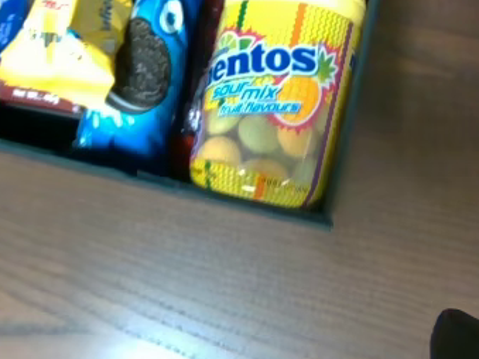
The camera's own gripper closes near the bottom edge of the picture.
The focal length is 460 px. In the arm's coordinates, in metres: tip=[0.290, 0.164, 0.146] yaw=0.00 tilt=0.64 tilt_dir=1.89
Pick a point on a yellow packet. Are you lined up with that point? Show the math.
Yellow packet: pixel (61, 50)
Where the gripper would land if lowered straight down: (267, 296)
Offset right in the image ≈ -0.075 m
Offset up in the image ≈ 0.104 m
Image right, in the arm's axes = (cos(yaw), sin(yaw)) = (cos(0.00), sin(0.00)) = (1.000, 0.000)
Image up, in the arm's axes = (-sin(yaw), cos(yaw)) = (0.000, 1.000)
Move = offset right * image right + offset up * image up = -0.075 * (1.000, 0.000) + 0.104 * (0.000, 1.000) = (-0.075, 0.104) m
Goal = tip + move = (0.290, 0.164) + (-0.075, 0.104) = (0.215, 0.268) m
Length of the move = sqrt((-0.075)^2 + 0.104^2) = 0.128 m
Lined up (within 0.02 m)? 0.128 >= 0.02, so no
